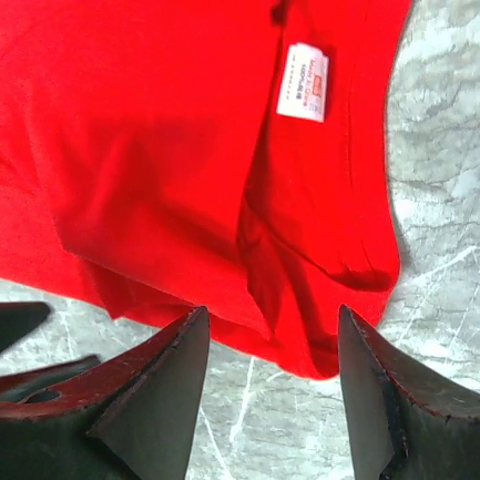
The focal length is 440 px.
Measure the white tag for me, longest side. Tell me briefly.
It's 3 centimeters long.

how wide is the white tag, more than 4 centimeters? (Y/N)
N

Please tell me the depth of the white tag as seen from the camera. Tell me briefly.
Around 17 centimeters.

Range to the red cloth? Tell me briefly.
About 22 centimeters.

